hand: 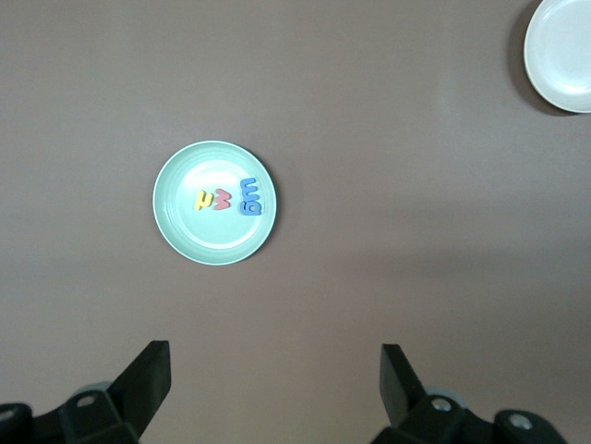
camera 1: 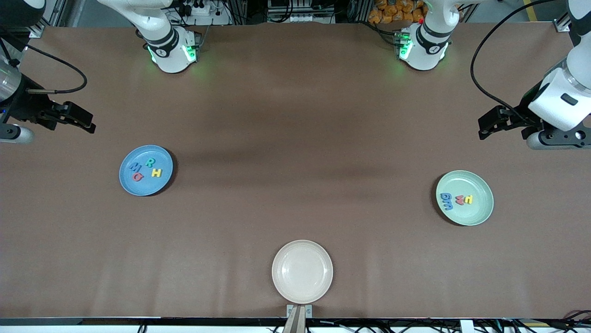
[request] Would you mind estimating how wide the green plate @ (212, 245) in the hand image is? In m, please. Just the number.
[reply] 0.201
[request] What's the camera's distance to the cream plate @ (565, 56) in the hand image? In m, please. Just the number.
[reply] 0.545
